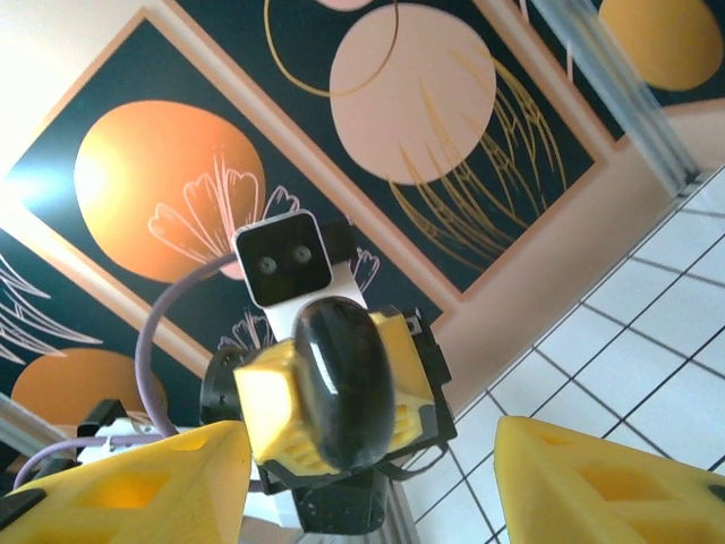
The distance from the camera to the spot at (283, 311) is 22.5 centimeters.
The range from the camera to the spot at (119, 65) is 59.3 centimeters.
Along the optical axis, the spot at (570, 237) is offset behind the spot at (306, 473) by 59.2 centimeters.
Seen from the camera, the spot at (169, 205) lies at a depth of 64.8 centimeters.
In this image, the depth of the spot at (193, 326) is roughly 69.9 centimeters.
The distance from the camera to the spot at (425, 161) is 69.0 centimeters.
